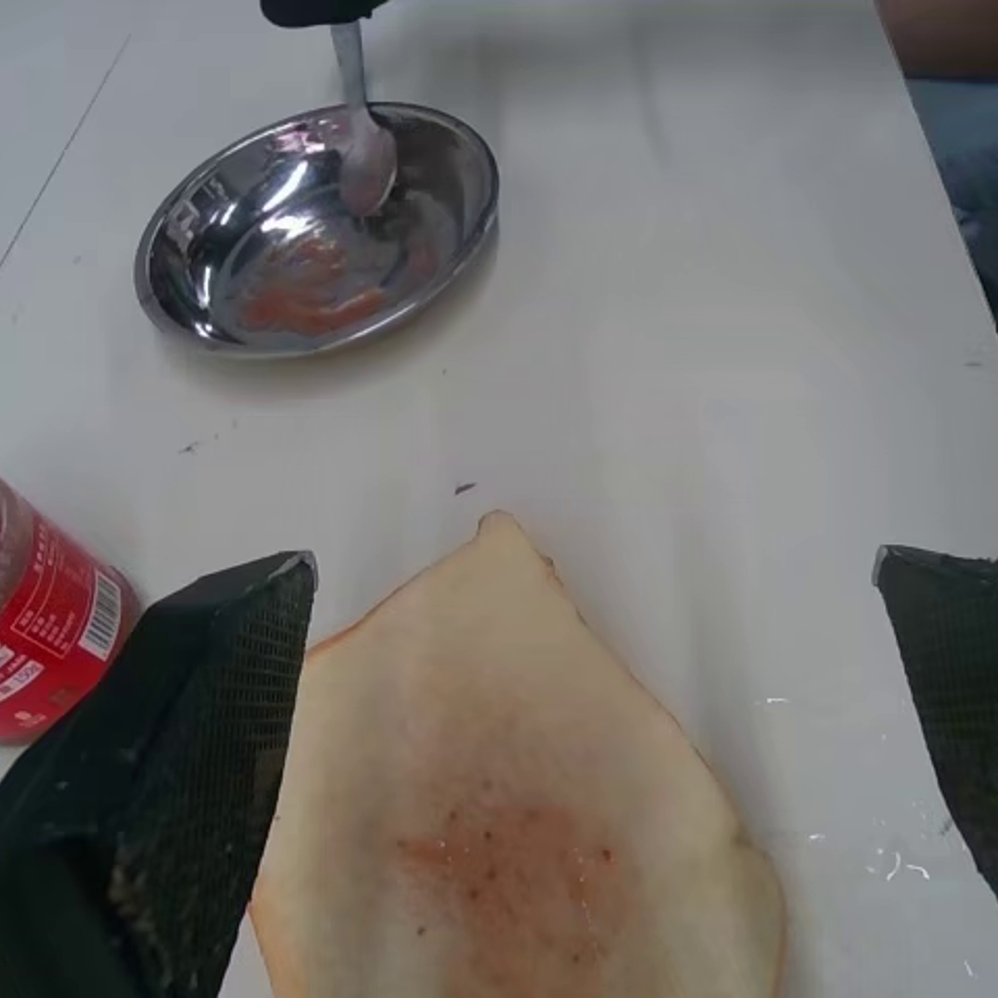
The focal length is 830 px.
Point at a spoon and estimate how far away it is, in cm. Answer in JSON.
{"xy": [371, 146], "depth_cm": 32.6}
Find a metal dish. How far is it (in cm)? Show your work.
Position in the image: (254, 265)
Opposite edges: (141, 304), (494, 163)
Size in the image = √((494 − 141)² + (304 − 163)²) = 380 px
Real size ≈ 13.6 cm
Depth = focal length × real size / size in the image = 830 × 13.6 / 380 = 29.7 cm
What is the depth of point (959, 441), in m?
0.229
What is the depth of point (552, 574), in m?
0.218
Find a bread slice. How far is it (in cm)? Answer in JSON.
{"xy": [500, 826], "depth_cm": 18.4}
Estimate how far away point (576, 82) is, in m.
0.355
